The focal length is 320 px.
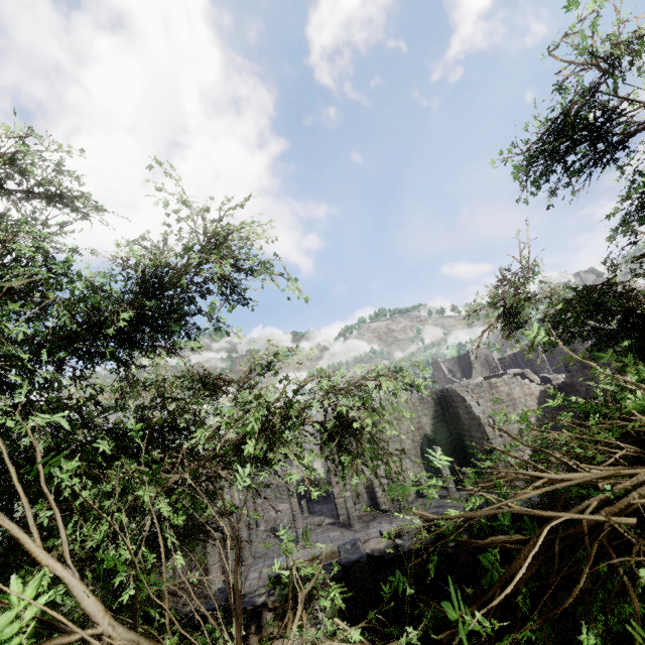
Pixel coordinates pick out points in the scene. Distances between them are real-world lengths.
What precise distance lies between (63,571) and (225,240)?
12.5 feet

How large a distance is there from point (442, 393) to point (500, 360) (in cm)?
1684

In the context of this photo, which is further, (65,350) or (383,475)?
(383,475)

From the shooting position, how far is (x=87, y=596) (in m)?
1.03

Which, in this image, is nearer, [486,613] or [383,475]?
[486,613]

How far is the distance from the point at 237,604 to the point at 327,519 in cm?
2688

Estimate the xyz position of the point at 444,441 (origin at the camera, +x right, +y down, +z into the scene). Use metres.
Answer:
(9.65, 9.41, 25.41)

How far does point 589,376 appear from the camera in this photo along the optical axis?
77.6 ft

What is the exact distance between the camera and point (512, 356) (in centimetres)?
3741

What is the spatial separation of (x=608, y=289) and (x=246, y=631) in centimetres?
749

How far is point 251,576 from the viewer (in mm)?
17828

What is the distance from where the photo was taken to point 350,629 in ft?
4.38

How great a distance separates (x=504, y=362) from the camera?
38188 millimetres

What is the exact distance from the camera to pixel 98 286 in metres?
3.44

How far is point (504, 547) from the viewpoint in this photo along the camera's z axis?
111cm

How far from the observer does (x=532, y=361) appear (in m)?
35.4

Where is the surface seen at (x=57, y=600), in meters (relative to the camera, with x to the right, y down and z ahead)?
(-1.93, 2.02, 2.35)

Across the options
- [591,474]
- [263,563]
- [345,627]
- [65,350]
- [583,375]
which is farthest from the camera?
[583,375]

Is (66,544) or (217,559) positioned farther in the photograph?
(217,559)

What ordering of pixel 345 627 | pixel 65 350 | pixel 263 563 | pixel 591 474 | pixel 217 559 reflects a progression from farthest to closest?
pixel 263 563 → pixel 217 559 → pixel 65 350 → pixel 345 627 → pixel 591 474

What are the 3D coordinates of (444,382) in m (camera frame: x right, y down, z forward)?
(18.27, 8.95, 48.12)

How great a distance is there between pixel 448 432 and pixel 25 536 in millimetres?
28194

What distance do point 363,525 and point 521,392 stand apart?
16820 millimetres
